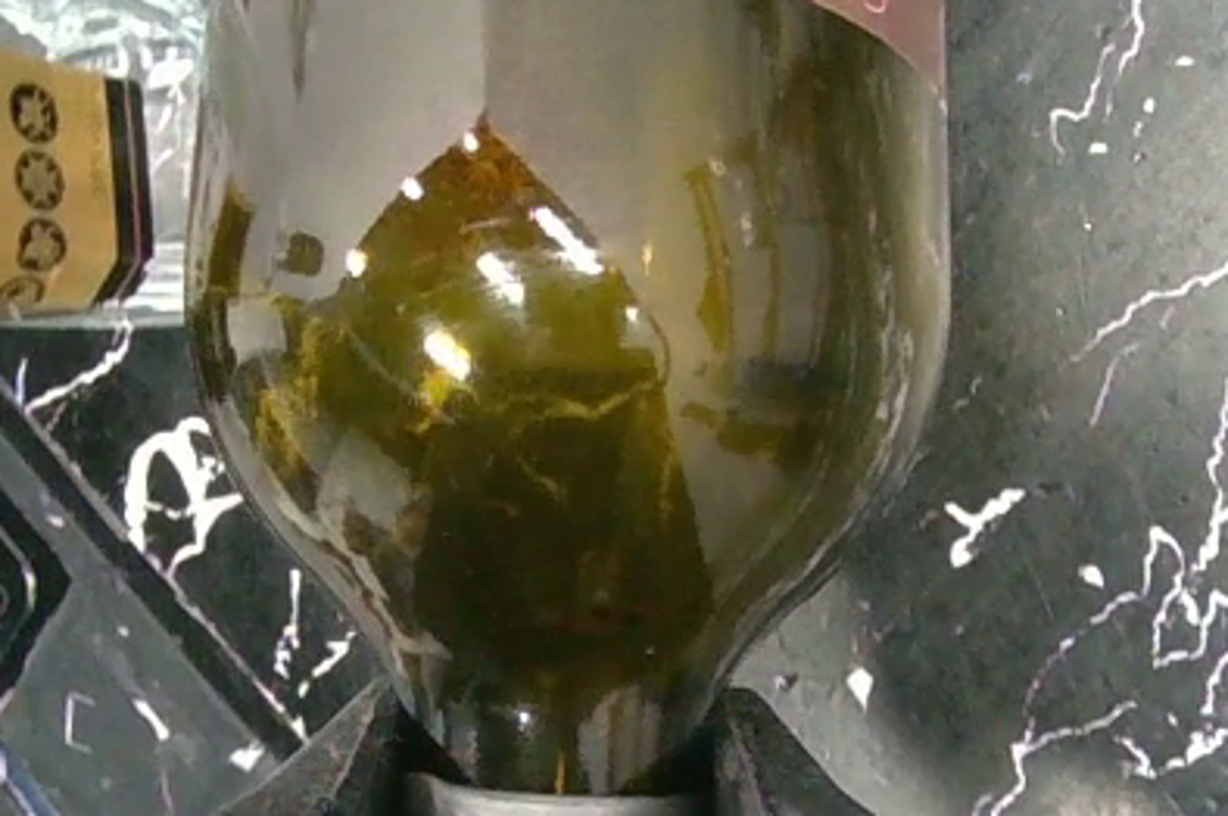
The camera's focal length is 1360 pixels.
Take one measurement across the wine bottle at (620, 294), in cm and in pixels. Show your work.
Actual size: about 6.7 cm
Edge pixels: (194, 294), (945, 294)
Size in the image = 945 - 194 = 751 px
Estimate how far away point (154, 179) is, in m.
0.237
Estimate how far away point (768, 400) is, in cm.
11.1
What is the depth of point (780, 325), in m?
0.110
